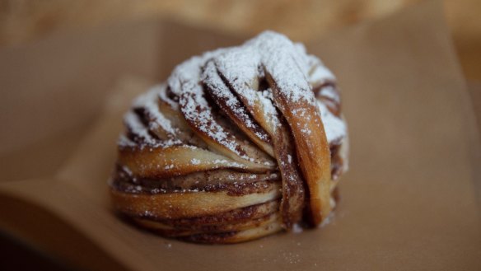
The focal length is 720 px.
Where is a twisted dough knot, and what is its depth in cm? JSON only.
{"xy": [233, 144], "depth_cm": 28.3}
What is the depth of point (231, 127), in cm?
28.9
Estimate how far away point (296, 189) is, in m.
0.28
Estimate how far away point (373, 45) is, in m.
0.39
